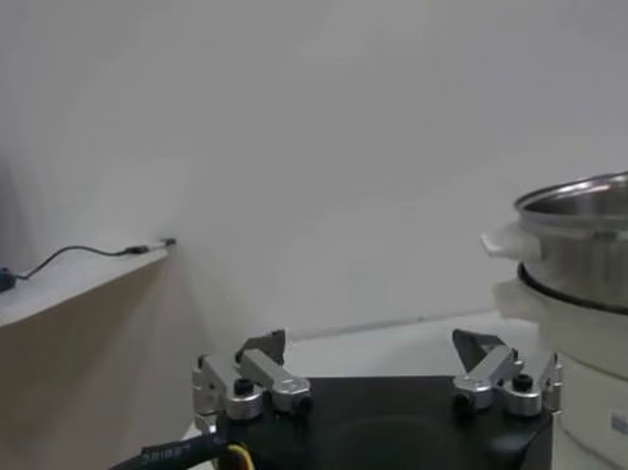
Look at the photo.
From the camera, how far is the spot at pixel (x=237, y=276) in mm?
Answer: 782 mm.
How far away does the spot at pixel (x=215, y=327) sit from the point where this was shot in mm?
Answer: 806 mm.
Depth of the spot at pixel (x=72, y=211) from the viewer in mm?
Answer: 821 mm.
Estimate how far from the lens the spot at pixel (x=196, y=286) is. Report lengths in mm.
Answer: 800 mm.
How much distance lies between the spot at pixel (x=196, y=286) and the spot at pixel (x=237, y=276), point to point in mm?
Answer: 83 mm.
